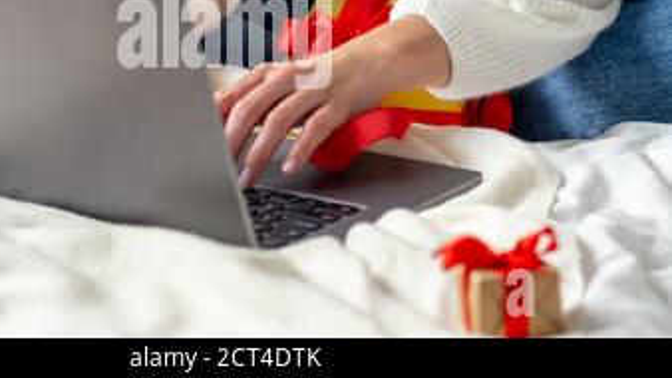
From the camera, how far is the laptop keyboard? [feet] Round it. 5 ft
